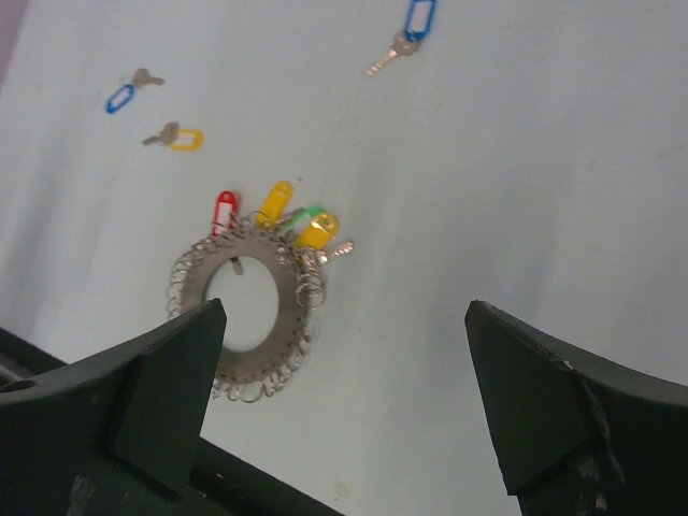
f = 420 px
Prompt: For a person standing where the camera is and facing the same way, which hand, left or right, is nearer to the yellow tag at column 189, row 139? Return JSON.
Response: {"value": "left"}

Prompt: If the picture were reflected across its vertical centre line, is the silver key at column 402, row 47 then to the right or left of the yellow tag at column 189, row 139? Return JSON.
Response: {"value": "left"}

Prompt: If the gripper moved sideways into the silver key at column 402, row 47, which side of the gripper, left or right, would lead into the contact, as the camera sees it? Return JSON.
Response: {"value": "right"}

